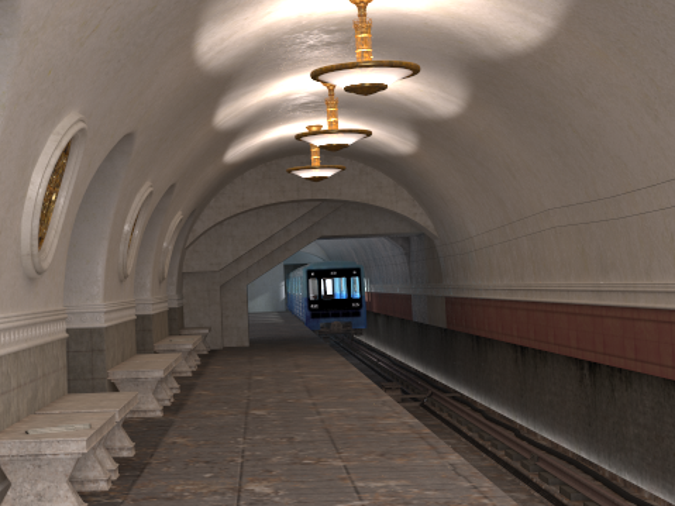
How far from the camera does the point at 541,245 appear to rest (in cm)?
1738

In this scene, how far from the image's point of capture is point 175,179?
57.4 feet

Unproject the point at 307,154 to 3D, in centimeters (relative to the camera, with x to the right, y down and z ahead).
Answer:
(-62, -204, 2587)

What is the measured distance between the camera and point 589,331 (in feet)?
50.6

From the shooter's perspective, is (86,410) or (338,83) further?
(338,83)

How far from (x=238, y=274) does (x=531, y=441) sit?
11600 mm

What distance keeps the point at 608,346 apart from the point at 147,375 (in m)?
5.27

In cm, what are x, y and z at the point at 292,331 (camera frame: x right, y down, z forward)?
(-129, 223, 3559)

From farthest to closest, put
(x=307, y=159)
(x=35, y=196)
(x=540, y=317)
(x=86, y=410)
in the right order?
(x=307, y=159)
(x=540, y=317)
(x=86, y=410)
(x=35, y=196)

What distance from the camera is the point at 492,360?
22373mm

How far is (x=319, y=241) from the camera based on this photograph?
59.5 m

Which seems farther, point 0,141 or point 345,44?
point 345,44

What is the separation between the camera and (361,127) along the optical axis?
69.0ft

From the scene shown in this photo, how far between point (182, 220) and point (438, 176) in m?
4.58

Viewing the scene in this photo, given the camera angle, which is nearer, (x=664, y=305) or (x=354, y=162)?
(x=664, y=305)

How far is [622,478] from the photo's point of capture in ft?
47.6

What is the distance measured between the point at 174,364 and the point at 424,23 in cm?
512

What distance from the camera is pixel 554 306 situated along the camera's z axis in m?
17.1

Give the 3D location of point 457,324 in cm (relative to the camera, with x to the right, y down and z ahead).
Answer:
(236, 142, 2543)

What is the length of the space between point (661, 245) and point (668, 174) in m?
1.04

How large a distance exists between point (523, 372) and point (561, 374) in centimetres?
246

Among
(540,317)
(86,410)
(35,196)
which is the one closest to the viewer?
(35,196)

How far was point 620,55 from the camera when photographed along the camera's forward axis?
35.4 ft
